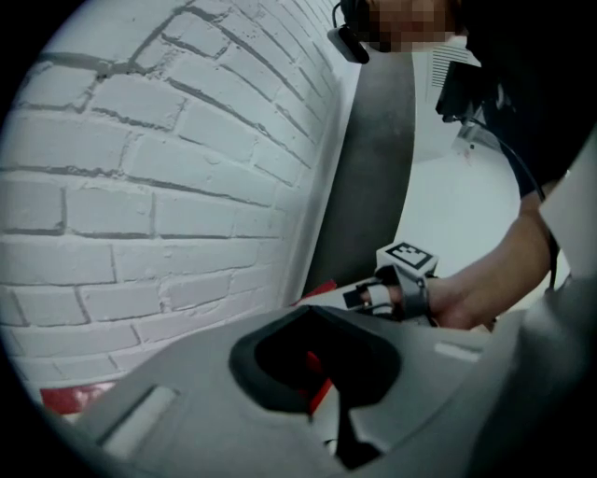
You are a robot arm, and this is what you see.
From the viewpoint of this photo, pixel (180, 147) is 132 mm away.
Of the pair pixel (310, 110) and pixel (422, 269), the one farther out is pixel (310, 110).
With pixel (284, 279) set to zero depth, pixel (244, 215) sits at -159 mm.
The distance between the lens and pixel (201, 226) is 191 mm.
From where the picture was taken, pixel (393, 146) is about 287 mm away.
